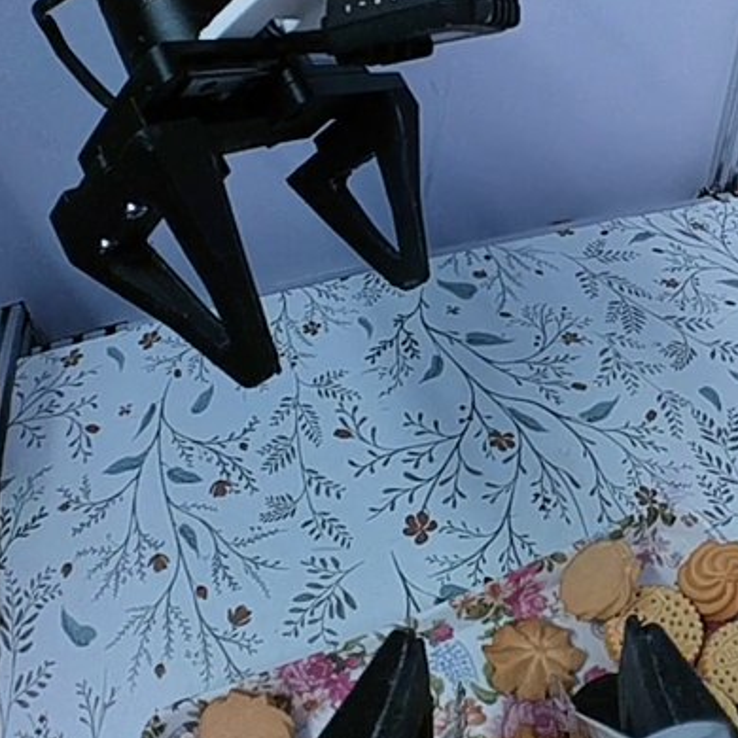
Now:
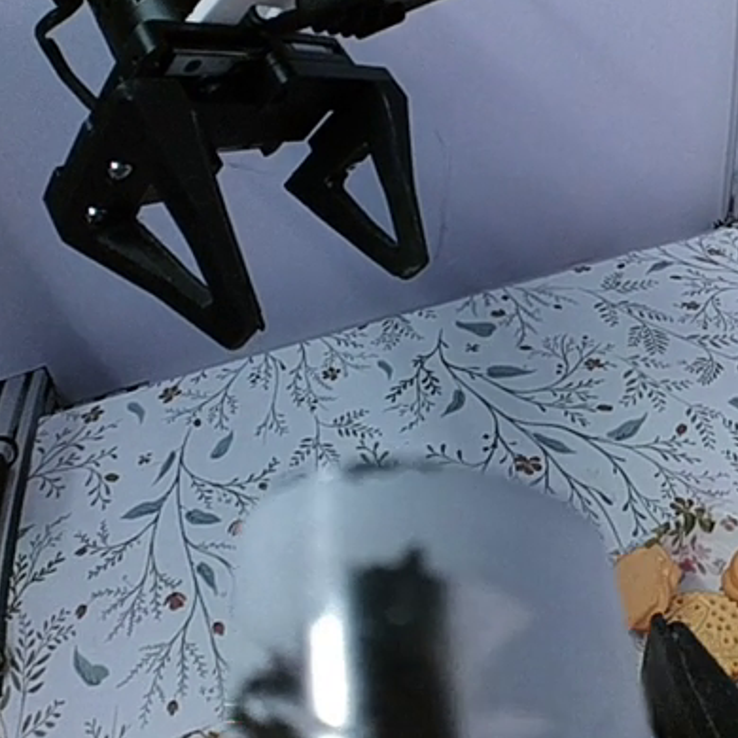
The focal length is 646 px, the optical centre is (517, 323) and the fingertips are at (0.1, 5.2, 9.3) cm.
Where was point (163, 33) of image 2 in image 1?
[179, 57]
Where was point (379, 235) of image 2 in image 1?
[381, 243]
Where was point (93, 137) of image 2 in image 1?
[108, 175]
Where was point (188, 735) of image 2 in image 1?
[179, 703]
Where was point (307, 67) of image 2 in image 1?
[324, 83]
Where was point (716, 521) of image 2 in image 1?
[677, 516]
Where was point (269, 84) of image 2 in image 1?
[285, 102]
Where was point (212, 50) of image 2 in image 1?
[228, 68]
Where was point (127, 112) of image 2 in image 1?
[147, 161]
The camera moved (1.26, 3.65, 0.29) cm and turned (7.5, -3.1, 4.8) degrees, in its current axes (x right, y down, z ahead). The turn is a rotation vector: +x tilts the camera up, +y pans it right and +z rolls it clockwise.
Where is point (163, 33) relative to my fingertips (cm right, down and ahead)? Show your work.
Same point in image 1: (179, 57)
Lens distortion: too large to triangulate
Estimated depth ≈ 16.1 cm
Right of the camera ≈ -10.6 cm
Down from the camera ≈ -8.7 cm
From the fingertips = (right, down, depth) - fingertips = (-10.6, -8.7, 16.1) - (0.1, 5.2, 9.3) = (-10.7, -13.9, 6.8) cm
Would closing now pinch that exact spot? no
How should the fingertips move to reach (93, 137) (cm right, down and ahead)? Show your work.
Same point in image 1: (108, 175)
Lens distortion: too large to triangulate
Estimated depth ≈ 15.2 cm
Right of the camera ≈ -12.1 cm
Down from the camera ≈ -5.3 cm
From the fingertips = (right, down, depth) - fingertips = (-12.1, -5.3, 15.2) - (0.1, 5.2, 9.3) = (-12.2, -10.5, 5.9) cm
Would closing now pinch that exact spot? no
